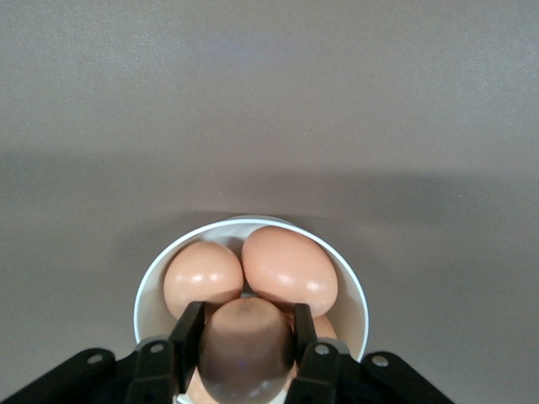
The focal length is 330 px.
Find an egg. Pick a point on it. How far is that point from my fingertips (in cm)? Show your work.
Where the fingertips would meet: pixel (250, 321), depth ≈ 16.4 cm
Egg: pixel (289, 269), depth ≈ 15.6 cm
Ahead = object depth - fingertip depth = 15.6 - 16.4 = -0.8 cm
Right of the fingertips ≈ 1.9 cm
Down from the fingertips ≈ -2.8 cm
Total distance = sqrt(ahead^2 + right^2 + down^2) = sqrt((-0.8)^2 + 1.9^2 + (-2.8)^2) = 3.5 cm
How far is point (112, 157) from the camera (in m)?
0.19
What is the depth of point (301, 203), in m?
0.19
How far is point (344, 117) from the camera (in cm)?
18.1
